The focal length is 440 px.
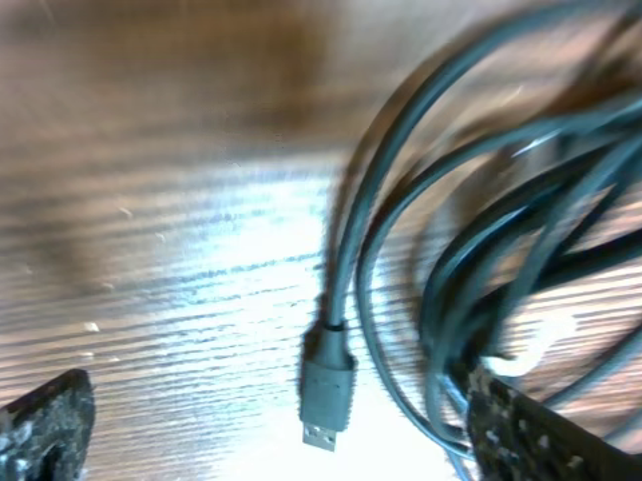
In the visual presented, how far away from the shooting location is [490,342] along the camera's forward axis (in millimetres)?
124

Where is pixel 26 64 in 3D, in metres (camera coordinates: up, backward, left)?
(0.033, -0.077, 0.056)

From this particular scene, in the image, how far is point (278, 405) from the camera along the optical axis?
0.136m

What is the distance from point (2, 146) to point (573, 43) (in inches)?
4.66

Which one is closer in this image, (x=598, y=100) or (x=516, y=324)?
(x=598, y=100)

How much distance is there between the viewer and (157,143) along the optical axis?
0.089m

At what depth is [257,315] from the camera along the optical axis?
4.56 inches

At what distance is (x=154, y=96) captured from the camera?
84mm

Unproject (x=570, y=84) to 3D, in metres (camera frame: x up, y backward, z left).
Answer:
(0.033, -0.095, -0.052)

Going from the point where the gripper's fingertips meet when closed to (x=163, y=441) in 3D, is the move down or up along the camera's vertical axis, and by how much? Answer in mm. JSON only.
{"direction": "down", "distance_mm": 32}

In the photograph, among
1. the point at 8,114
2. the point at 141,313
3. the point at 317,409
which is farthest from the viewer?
the point at 317,409

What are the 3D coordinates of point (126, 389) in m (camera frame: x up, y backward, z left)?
(-0.044, -0.123, 0.057)

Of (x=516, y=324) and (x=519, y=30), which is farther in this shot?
(x=516, y=324)

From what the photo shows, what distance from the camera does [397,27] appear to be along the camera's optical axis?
8.5 cm

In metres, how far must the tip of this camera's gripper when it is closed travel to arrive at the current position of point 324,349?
0.029

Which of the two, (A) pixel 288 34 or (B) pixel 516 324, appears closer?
(A) pixel 288 34

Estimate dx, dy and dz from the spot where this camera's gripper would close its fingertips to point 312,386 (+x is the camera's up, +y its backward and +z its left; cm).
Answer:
(-0.9, -3.3, -0.6)

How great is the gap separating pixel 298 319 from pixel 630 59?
0.095 m

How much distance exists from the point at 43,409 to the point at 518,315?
11.9cm

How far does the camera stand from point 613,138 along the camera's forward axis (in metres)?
0.102

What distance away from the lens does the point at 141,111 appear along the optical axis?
85 millimetres

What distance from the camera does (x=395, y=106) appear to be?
3.63 inches

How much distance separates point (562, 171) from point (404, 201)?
0.036 meters

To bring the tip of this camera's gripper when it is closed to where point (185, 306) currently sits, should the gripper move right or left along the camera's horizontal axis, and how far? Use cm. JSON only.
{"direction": "left", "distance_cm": 2.7}

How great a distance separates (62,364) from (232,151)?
79 millimetres

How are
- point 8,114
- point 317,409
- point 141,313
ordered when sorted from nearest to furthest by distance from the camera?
point 8,114
point 141,313
point 317,409

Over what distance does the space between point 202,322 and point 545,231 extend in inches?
3.48
